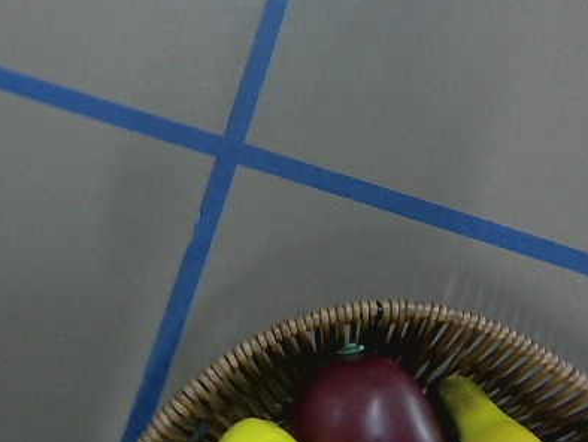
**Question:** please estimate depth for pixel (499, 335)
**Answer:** 28.1 cm

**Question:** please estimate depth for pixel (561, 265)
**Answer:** 33.1 cm

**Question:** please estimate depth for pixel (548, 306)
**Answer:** 32.9 cm

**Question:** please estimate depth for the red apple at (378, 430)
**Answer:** 25.4 cm

